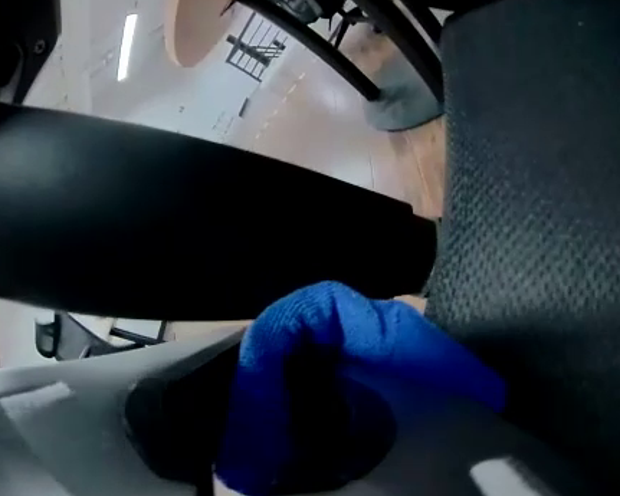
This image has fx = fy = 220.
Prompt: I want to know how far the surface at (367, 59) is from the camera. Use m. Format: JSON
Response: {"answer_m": 0.97}

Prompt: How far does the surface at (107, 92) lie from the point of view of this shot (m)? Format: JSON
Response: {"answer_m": 2.35}

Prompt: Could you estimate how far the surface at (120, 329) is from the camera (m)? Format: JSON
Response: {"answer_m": 1.76}

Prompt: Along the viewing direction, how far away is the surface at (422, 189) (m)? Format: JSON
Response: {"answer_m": 0.59}

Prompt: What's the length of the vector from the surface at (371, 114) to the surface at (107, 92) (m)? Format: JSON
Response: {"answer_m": 4.90}

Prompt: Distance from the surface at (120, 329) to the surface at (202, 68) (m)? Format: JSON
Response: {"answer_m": 5.94}

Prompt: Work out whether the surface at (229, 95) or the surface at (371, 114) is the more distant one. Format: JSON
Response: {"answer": "surface at (229, 95)"}

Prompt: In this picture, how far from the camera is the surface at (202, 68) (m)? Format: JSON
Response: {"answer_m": 3.92}

